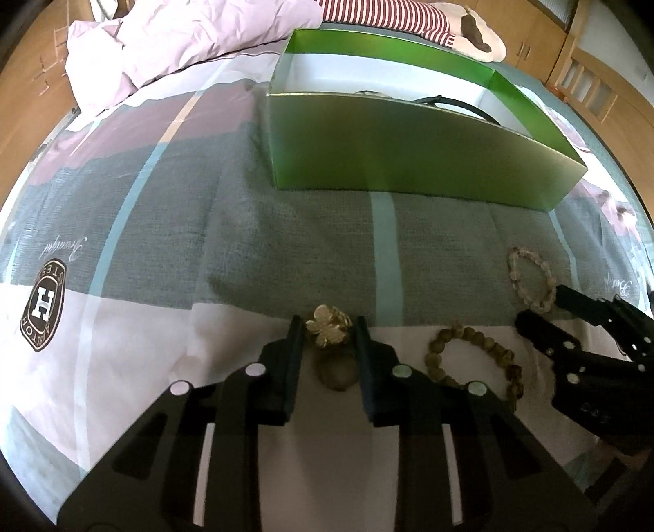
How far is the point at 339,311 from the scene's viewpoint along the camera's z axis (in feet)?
0.400

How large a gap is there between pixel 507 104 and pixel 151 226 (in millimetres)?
400

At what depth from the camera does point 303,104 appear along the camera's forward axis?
10.5 cm

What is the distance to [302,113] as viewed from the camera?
11.1 cm

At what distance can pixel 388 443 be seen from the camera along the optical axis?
0.096 m

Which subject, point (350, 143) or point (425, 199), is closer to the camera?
point (350, 143)

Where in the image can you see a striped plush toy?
(408, 16)

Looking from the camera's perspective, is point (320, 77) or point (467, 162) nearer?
point (467, 162)

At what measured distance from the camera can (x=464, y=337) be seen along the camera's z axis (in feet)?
0.403

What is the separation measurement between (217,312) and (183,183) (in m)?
0.108

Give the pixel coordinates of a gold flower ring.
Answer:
[329, 329]

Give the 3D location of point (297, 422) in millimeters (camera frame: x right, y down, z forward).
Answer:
(-14, 76, 99)

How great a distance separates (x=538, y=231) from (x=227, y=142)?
28.9cm

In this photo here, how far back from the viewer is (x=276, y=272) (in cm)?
13.4

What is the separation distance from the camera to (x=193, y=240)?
14.0cm

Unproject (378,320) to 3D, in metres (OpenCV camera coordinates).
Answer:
(0.027, 0.031, 0.126)

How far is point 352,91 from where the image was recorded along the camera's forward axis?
241mm

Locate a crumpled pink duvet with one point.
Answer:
(171, 44)

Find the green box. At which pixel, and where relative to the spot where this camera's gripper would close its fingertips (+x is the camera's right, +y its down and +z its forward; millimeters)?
[408,160], offset (50, -95, 9)

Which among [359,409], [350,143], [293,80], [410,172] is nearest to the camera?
[359,409]
